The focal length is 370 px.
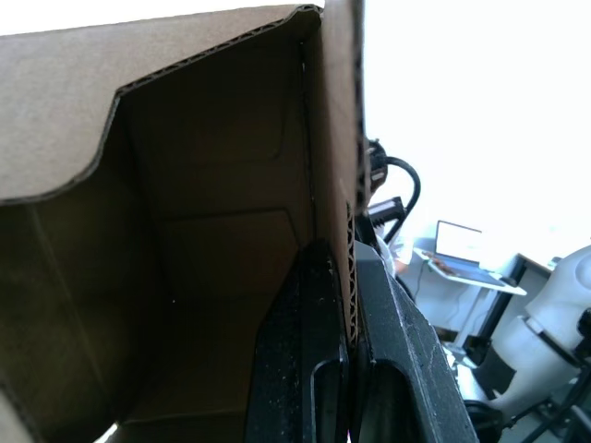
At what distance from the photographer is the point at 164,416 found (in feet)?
0.31

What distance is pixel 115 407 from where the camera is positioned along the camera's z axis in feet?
0.31

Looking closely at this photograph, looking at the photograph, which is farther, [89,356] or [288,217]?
[288,217]

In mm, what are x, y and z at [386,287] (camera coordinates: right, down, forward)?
(17, 13, 69)

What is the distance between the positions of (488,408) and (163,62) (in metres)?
0.39

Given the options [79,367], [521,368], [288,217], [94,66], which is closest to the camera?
[94,66]

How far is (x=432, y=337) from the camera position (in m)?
0.06

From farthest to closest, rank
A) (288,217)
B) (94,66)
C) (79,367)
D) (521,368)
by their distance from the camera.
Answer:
(521,368), (288,217), (79,367), (94,66)

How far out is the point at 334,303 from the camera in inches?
2.64

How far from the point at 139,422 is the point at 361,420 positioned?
6.4 centimetres

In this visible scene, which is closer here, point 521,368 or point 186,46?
point 186,46

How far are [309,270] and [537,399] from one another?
1.162 feet

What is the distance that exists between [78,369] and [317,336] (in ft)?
0.20

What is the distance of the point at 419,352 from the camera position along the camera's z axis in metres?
0.06

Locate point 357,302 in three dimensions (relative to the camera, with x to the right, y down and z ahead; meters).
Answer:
(0.011, 0.015, 0.066)

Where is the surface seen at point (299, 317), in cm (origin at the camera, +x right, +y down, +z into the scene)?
(0.1, 1.8, 6.6)

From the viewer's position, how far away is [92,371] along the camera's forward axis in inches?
3.46

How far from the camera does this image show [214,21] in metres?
0.06

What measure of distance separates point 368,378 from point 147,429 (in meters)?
0.07

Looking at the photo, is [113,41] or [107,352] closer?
[113,41]

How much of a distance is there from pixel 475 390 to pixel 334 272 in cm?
35.3

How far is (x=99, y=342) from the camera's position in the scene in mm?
93

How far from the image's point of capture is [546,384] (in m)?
0.31
